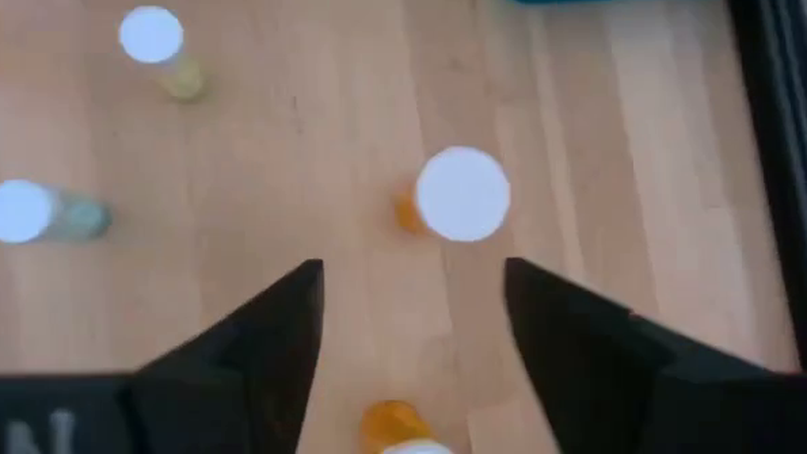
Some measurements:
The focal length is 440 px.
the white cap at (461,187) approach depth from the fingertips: 0.097 m
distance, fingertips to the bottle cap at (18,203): 0.170 m
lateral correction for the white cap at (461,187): Right
